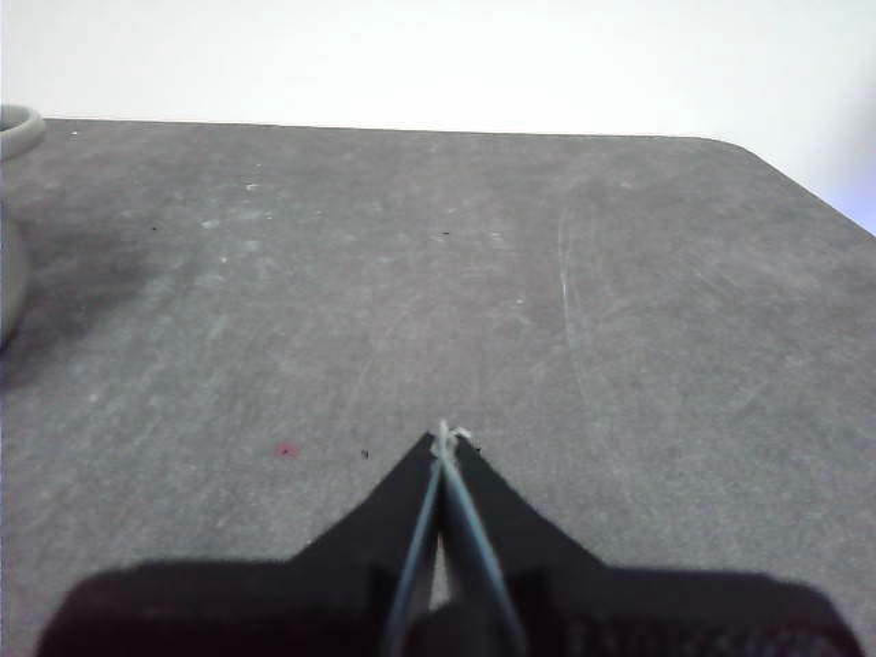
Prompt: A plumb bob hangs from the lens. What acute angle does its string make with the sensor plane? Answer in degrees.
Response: 34

